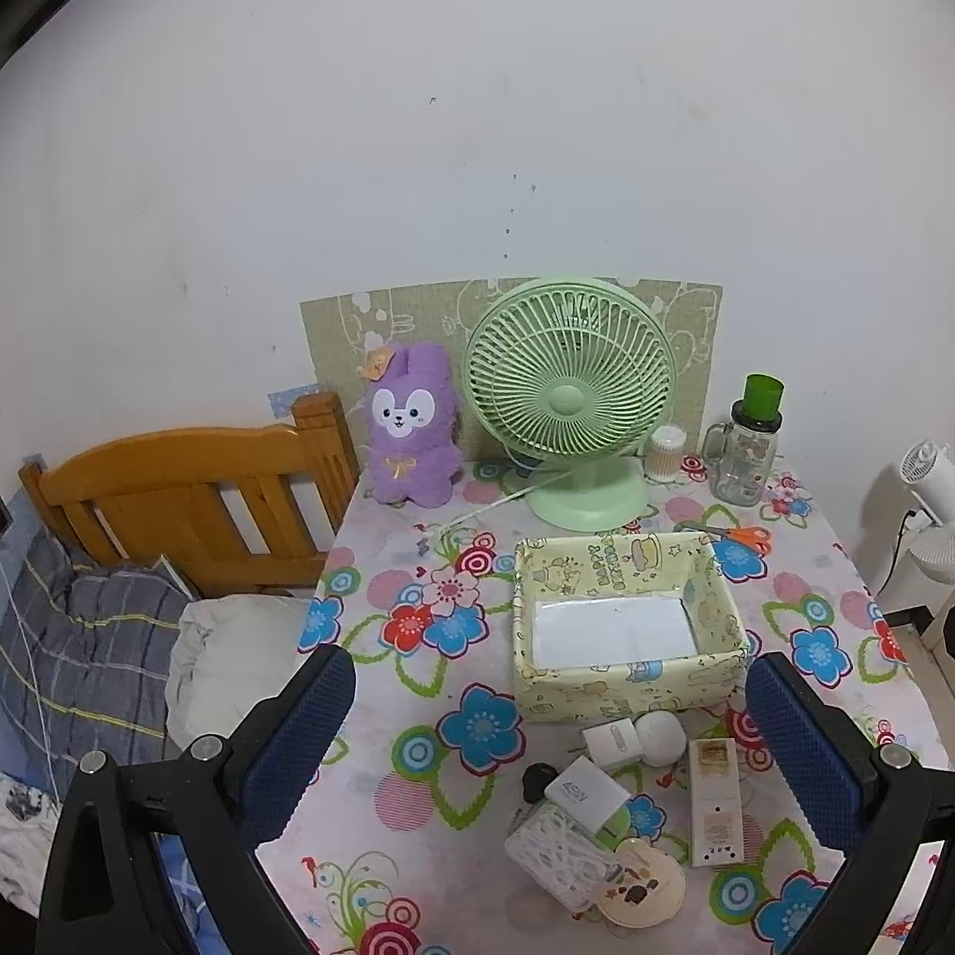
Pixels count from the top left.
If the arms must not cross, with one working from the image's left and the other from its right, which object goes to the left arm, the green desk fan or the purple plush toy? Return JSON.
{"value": "the purple plush toy"}

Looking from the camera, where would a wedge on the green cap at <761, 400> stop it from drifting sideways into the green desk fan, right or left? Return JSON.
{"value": "left"}

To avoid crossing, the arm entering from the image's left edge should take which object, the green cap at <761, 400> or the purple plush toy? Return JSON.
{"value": "the purple plush toy"}

